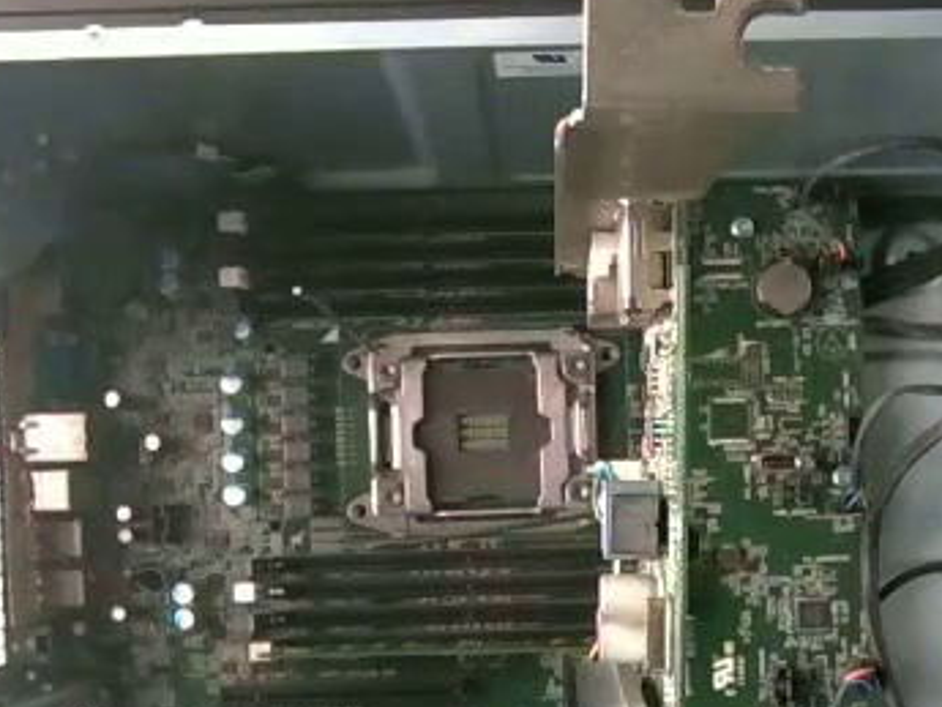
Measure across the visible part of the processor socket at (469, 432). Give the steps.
Physical size ≈ 8.2 cm
Opposite edges: (373, 434), (595, 430)
Size in the image = √((595 − 373)² + (434 − 430)²) = 222 px
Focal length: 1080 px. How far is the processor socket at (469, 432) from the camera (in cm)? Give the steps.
Depth = focal length × physical size / size in the image = 1080 × 8.2 / 222 = 39.9 cm
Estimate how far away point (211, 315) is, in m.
0.40
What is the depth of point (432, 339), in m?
0.40
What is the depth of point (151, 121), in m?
0.32
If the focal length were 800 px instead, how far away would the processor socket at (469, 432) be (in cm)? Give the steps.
Depth = focal length × physical size / size in the image = 800 × 8.2 / 222 = 29.5 cm
